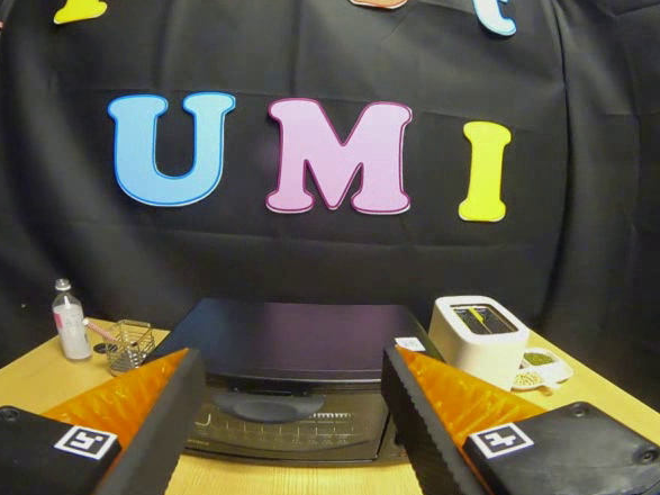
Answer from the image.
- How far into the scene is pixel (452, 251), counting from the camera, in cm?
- 96.5 centimetres, roughly.
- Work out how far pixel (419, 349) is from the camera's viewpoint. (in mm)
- Roughly 404 millimetres.
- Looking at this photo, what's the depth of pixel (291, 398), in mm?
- Approximately 330 millimetres.
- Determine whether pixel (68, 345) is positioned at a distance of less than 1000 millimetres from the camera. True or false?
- true
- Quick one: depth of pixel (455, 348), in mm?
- Roughly 534 millimetres.
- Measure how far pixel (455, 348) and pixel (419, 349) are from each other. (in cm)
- Somewhere around 16.6 centimetres.
